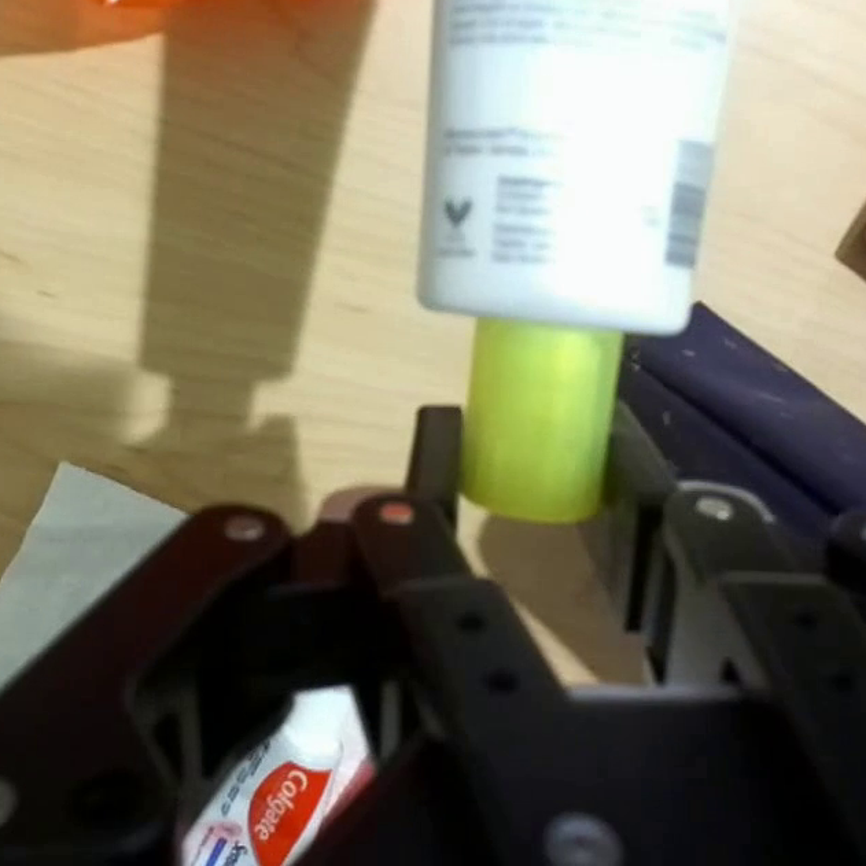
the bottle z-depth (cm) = 14.0
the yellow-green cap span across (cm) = 2.2
